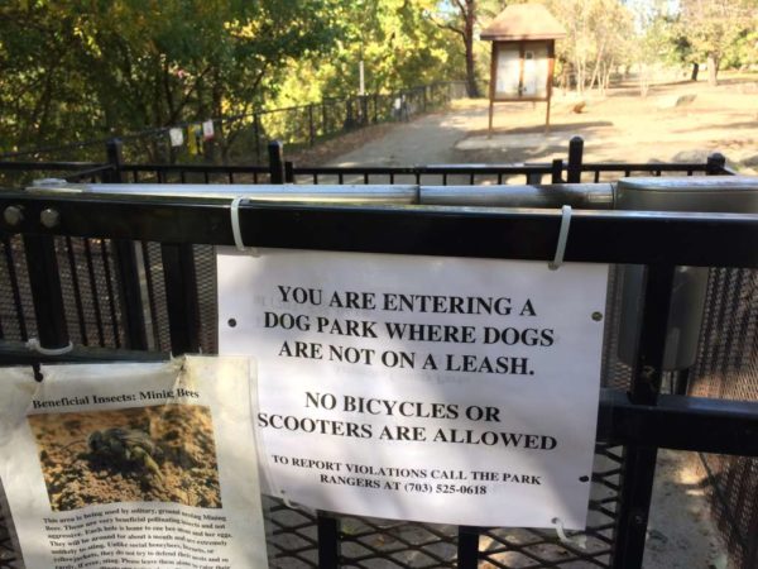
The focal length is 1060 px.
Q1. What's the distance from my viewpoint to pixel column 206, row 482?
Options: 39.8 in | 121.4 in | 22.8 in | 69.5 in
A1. 69.5 in

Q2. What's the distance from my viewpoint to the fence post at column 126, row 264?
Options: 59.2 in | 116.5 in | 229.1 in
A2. 116.5 in

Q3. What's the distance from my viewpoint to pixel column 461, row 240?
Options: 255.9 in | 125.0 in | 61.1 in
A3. 61.1 in

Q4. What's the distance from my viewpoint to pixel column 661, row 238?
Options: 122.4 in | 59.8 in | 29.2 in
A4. 59.8 in

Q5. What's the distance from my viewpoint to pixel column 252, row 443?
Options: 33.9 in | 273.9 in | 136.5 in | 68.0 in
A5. 68.0 in

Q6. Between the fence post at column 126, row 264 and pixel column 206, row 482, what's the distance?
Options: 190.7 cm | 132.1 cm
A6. 132.1 cm

